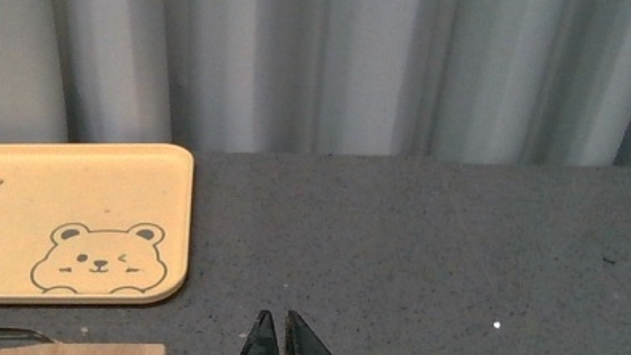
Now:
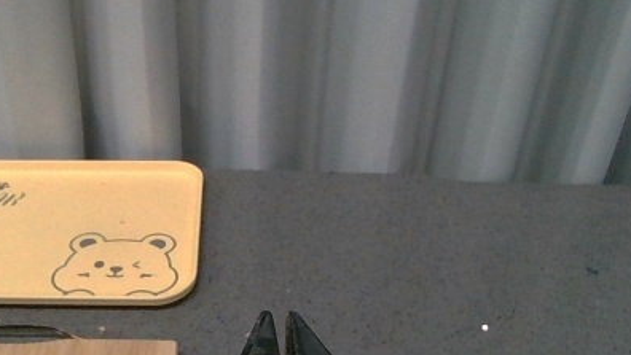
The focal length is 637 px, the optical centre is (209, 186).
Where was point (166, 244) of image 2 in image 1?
[154, 235]
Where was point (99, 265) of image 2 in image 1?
[82, 258]
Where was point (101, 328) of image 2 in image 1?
[83, 330]
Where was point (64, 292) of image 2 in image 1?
[44, 289]
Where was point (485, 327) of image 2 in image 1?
[497, 324]
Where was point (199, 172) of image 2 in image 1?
[190, 156]
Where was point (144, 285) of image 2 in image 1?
[130, 281]
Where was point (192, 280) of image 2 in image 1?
[181, 275]
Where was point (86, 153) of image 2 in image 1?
[69, 136]
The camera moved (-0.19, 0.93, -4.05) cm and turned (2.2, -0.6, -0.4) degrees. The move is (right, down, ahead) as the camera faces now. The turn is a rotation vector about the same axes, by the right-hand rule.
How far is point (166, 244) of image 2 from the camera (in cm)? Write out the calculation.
In image 1: (154, 235)
Lens distortion: small
Corrected for the turn = (154, 235) rotated by (-2.2, 0.6, 0.4) degrees = (160, 259)
Parallax in y = 259 - 244 = 15 px
Pixels from centre = 259 - 186 = 73 px
Depth = (focal length * move down - pixels from centre * move ahead) / parallax = (637 * 0.93 - 73 * (-4.05)) / 15 = (592.41 - (-295.65)) / 15 = 888.06 / 15 = 59.2 cm
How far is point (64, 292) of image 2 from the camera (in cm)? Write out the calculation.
In image 1: (44, 289)
Lens distortion: small
Corrected for the turn = (44, 289) rotated by (-2.2, 0.6, 0.4) degrees = (49, 313)
Parallax in y = 313 - 292 = 21 px
Pixels from centre = 313 - 186 = 127 px
Depth = (focal length * move down - pixels from centre * move ahead) / parallax = (637 * 0.93 - 127 * (-4.05)) / 21 = (592.41 - (-514.35)) / 21 = 1106.76 / 21 = 52.7 cm
